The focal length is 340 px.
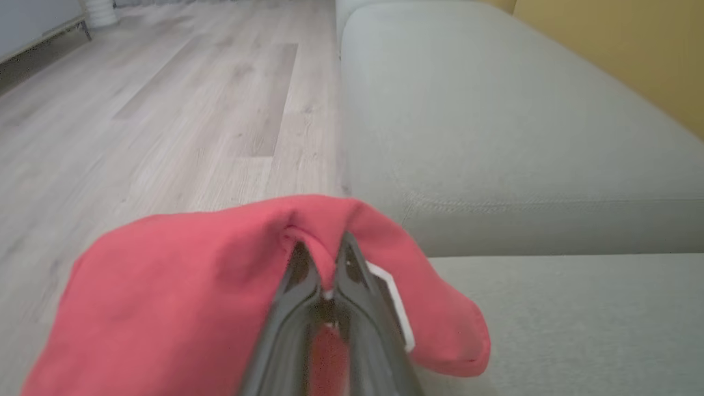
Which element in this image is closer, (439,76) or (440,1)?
(439,76)

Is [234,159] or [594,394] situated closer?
[594,394]

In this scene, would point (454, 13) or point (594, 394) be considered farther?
point (454, 13)

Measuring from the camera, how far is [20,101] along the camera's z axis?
146.1 cm

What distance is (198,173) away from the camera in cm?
103.6

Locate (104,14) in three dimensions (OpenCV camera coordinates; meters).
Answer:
(-1.878, -1.404, 2.384)

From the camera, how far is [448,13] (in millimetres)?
1070

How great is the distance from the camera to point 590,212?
45.8cm

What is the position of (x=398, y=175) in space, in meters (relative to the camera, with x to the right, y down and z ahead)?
(0.067, -0.032, 0.495)

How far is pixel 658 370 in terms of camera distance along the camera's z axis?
9.58 inches

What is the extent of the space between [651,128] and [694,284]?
0.356 metres

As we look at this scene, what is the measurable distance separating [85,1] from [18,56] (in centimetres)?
62.0

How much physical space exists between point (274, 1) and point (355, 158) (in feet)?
9.504

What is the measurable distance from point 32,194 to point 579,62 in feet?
5.078

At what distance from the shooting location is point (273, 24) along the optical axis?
2370 millimetres

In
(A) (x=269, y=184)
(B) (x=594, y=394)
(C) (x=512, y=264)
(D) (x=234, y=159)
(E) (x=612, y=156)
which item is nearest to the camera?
(B) (x=594, y=394)

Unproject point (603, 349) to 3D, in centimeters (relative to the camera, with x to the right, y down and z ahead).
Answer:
(19.3, 11.6, 25.8)

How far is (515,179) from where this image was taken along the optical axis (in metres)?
0.466

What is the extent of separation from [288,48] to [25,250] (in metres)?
1.622

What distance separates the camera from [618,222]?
0.464 m

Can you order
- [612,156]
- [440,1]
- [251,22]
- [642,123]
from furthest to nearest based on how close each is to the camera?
1. [251,22]
2. [440,1]
3. [642,123]
4. [612,156]

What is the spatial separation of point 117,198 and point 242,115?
1.902 feet

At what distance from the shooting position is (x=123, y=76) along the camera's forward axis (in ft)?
5.467
